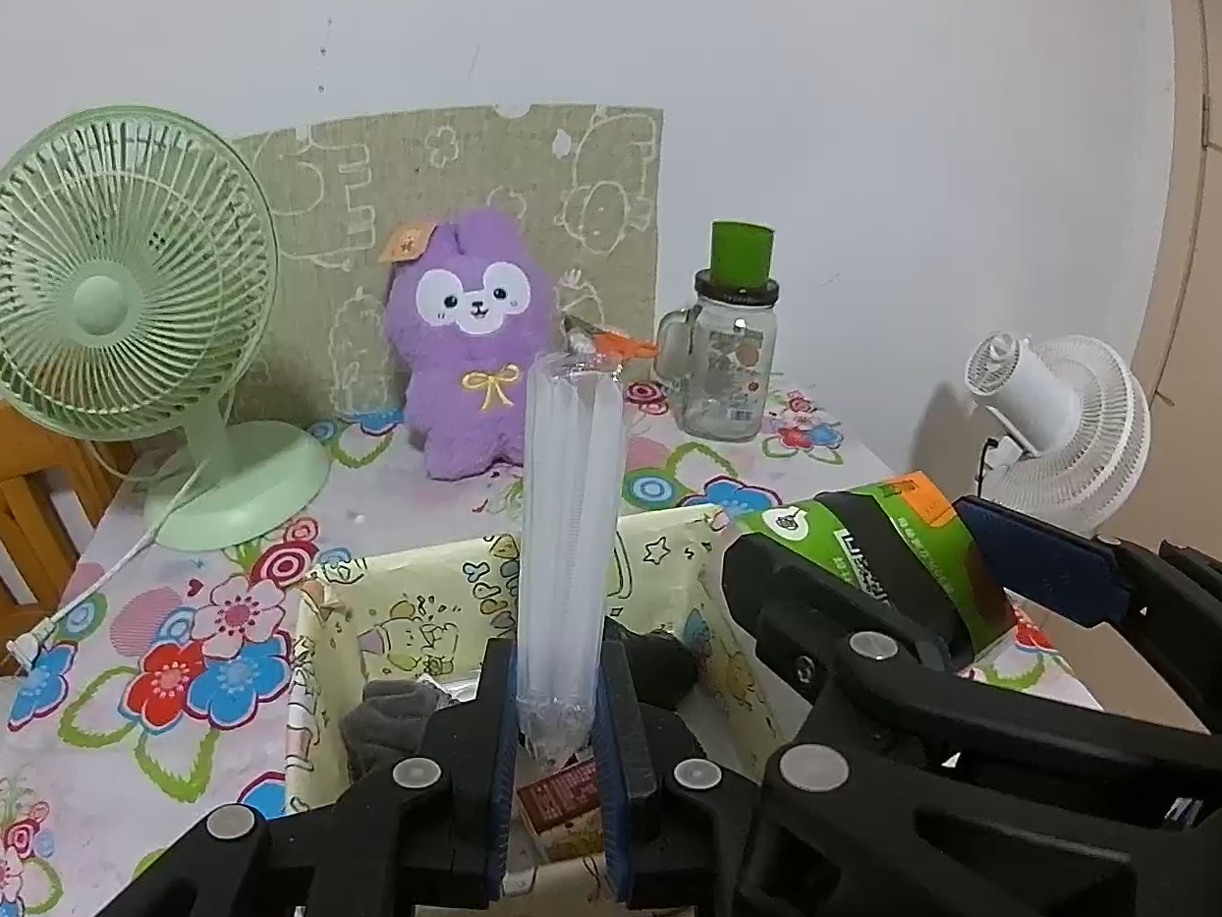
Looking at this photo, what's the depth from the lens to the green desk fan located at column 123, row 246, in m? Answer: The distance between the lens and the green desk fan located at column 123, row 246 is 0.249 m.
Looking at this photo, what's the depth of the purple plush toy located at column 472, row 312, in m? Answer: The distance between the lens and the purple plush toy located at column 472, row 312 is 0.452 m.
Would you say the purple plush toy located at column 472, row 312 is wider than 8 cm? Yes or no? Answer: Yes.
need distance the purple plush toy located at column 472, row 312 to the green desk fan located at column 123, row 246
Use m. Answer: Measured point to point, the purple plush toy located at column 472, row 312 and the green desk fan located at column 123, row 246 are 0.267 m apart.
